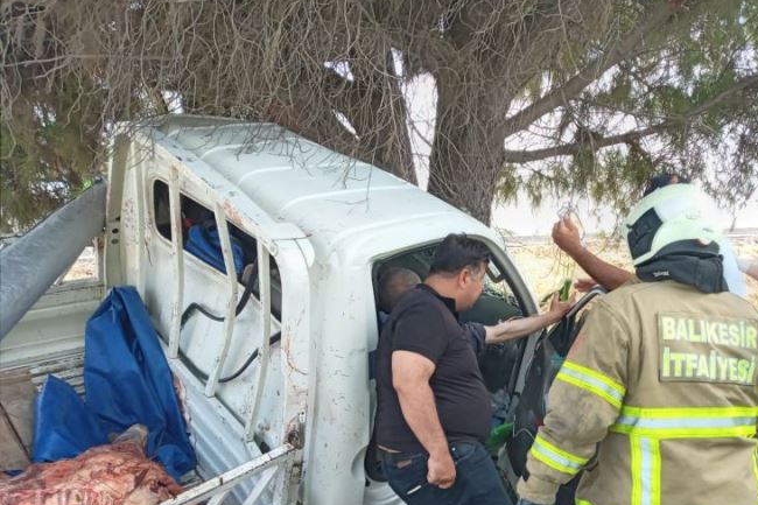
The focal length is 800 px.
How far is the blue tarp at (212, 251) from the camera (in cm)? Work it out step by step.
Edge pixels: (187, 233), (244, 263)
Physical size ≈ 29.6 cm
Size in pixels = √((244 − 187)² + (263 − 233)²) = 64 px
Depth = focal length × physical size / size in pixels = 800 × 29.6 / 64 = 370.0 cm
